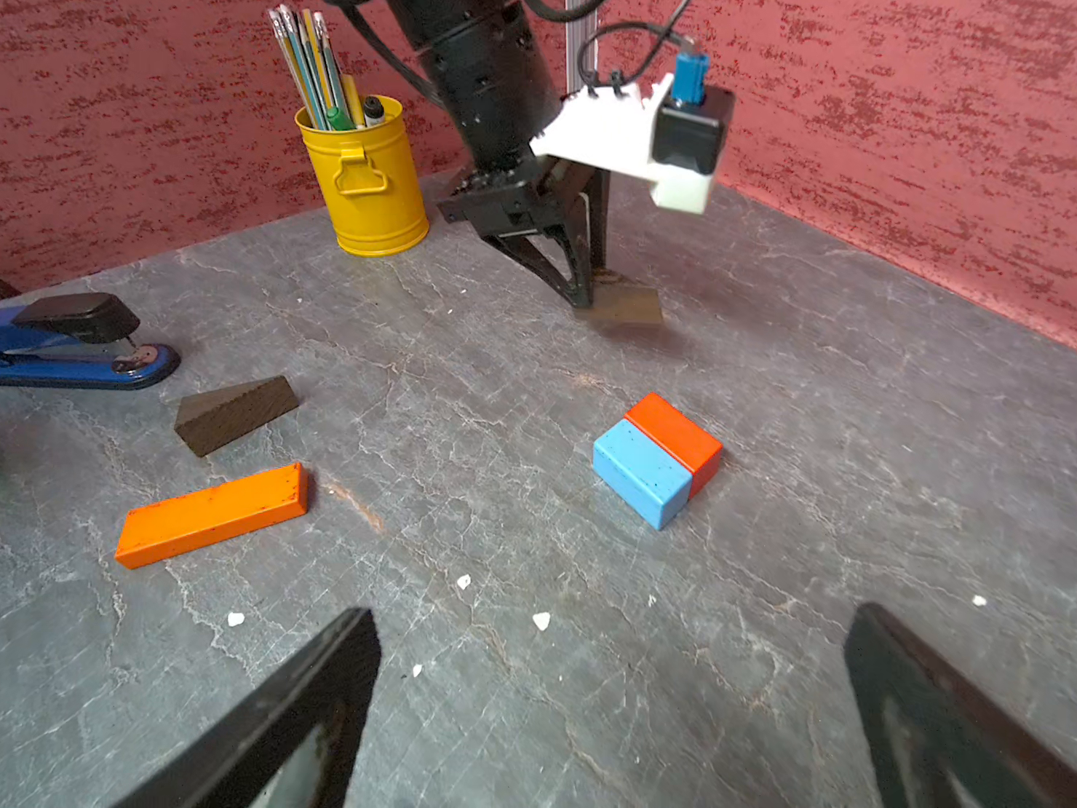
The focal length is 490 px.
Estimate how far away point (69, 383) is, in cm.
35.6
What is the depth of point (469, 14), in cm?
21.4
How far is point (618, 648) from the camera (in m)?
0.25
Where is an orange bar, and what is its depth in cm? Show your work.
Position in the image: (172, 527)
Edge pixels: (203, 490), (218, 541)
Span in pixels = √((218 - 203)² + (541 - 490)²) = 53 px
Physical span ≈ 3.0 cm
Depth = focal length · physical span / span in pixels = 490 · 3.0 / 53 = 27.7 cm
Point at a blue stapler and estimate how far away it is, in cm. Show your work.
Position in the image: (56, 342)
Edge pixels: (47, 386), (49, 297)
Span in pixels = √((49 - 47)² + (386 - 297)²) = 89 px
Physical span ≈ 6.4 cm
Depth = focal length · physical span / span in pixels = 490 · 6.4 / 89 = 35.2 cm
